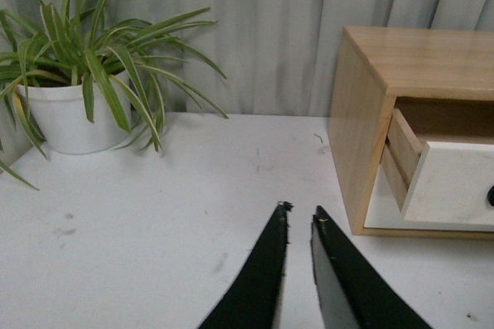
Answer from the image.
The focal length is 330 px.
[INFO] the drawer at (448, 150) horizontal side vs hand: right
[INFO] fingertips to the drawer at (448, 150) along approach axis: 13.1 centimetres
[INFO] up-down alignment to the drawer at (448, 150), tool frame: down by 6.4 centimetres
